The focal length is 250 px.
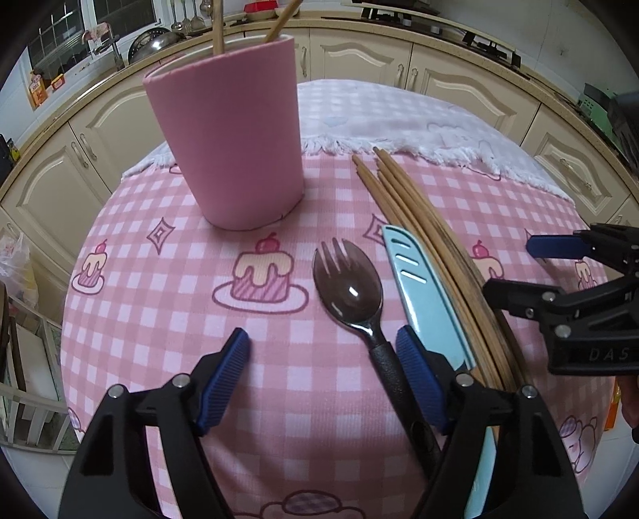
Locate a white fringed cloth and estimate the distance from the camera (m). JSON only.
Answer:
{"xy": [399, 119], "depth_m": 0.228}

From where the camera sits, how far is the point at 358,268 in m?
0.133

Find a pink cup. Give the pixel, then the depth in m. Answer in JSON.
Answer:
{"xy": [229, 135], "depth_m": 0.095}

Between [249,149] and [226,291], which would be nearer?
[249,149]

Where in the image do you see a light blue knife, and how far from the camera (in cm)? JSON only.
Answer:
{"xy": [423, 295], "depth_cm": 12.6}

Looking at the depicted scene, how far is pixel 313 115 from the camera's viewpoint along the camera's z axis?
0.230 metres

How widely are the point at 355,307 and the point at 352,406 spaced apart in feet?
0.165

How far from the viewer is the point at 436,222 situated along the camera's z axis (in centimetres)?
15.5

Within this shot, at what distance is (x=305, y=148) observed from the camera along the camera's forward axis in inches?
7.68

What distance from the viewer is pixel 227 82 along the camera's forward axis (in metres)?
0.073

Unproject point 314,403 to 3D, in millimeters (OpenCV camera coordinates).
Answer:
(-4, 65, 105)

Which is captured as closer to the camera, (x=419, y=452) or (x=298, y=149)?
(x=419, y=452)

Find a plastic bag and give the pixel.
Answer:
(15, 263)

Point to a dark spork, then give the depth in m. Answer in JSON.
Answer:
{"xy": [352, 295], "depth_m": 0.126}

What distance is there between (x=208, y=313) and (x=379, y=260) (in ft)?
0.342

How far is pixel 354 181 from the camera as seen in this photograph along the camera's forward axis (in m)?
0.178

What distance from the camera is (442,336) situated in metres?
0.114

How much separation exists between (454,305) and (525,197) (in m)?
0.175

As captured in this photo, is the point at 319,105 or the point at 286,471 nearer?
the point at 286,471

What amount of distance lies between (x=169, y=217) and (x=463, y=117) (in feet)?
1.208

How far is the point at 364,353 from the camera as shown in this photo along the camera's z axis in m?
0.118

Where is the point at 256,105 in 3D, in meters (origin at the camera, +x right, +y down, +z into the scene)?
(-0.029, -0.072, 0.089)
